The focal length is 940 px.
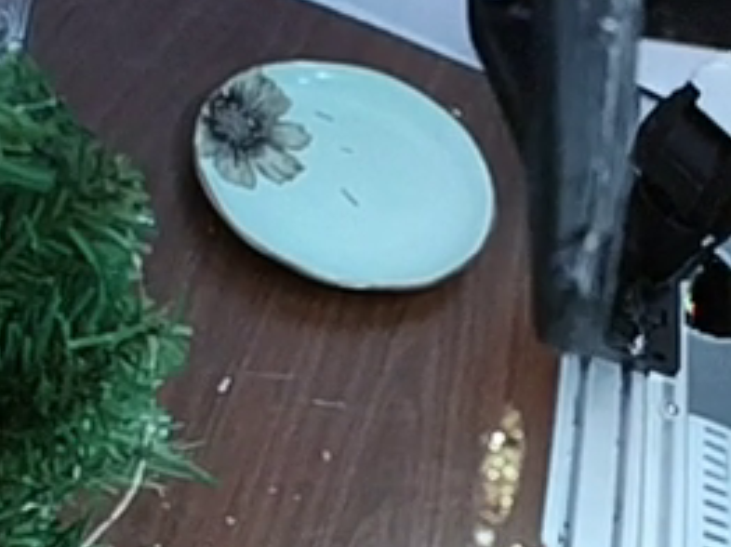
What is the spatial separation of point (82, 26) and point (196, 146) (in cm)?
15.8

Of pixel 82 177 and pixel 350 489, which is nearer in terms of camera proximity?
pixel 82 177

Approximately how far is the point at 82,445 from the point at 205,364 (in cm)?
25.7

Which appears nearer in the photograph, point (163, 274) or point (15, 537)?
point (15, 537)

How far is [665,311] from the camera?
2.011 ft

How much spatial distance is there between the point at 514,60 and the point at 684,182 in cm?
45.9

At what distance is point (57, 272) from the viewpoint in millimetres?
235

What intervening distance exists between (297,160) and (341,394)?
0.551ft

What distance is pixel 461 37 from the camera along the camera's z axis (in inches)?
30.56

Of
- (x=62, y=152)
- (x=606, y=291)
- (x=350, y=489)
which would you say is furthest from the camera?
(x=350, y=489)

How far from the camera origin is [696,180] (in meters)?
0.54

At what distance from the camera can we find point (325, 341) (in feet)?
1.71

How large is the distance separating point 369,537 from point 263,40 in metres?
0.39

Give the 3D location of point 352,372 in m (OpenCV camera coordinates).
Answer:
(-0.007, 0.054, 0.516)

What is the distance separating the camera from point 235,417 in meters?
0.48

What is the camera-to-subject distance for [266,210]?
559mm

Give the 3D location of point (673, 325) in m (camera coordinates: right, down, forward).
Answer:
(0.207, 0.036, 0.607)

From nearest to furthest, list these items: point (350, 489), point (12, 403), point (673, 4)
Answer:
point (673, 4)
point (12, 403)
point (350, 489)

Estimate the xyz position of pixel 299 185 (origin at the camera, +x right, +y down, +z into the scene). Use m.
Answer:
(-0.041, -0.055, 0.583)

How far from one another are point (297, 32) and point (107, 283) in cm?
50.3

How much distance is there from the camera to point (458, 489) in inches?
19.14

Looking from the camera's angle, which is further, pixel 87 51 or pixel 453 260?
pixel 87 51

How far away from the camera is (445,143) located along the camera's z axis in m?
0.64
